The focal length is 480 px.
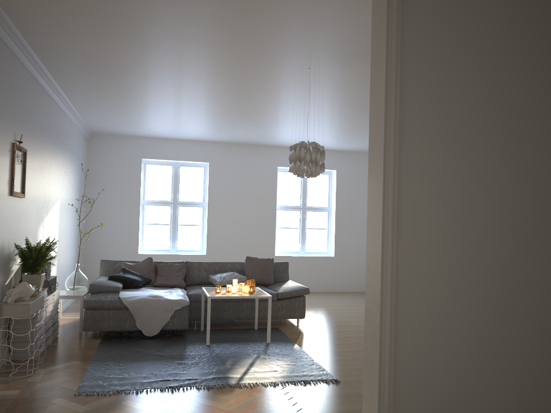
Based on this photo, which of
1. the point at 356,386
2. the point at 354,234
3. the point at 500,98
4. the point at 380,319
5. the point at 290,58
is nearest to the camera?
the point at 380,319

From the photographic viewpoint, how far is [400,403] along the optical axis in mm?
1906

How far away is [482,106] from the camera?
202 cm

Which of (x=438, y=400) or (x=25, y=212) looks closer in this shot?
(x=438, y=400)

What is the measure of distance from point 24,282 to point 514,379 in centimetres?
361

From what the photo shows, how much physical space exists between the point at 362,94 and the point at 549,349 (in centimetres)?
394

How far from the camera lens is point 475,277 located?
1999mm

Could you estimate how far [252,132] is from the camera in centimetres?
783

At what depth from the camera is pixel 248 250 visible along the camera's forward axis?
8998 millimetres

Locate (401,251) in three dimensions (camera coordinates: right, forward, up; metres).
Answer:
(0.51, 1.92, -0.15)

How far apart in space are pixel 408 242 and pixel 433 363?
1.66ft

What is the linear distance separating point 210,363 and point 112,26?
2945mm

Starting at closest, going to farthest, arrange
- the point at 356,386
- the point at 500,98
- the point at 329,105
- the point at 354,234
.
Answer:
the point at 500,98, the point at 356,386, the point at 329,105, the point at 354,234

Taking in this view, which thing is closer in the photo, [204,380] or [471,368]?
[471,368]

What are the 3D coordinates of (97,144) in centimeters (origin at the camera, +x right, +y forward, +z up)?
(-314, 840, 123)

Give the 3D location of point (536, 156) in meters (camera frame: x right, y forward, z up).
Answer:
(1.14, 2.08, 0.25)

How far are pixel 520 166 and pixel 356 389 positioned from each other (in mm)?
2304

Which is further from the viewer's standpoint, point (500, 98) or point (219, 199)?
point (219, 199)

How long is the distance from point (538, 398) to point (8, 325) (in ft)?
13.6

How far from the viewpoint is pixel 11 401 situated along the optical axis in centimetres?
323

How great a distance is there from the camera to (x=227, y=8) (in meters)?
3.40

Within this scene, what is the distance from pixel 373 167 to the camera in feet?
6.58

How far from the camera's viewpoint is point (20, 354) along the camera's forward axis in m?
4.20
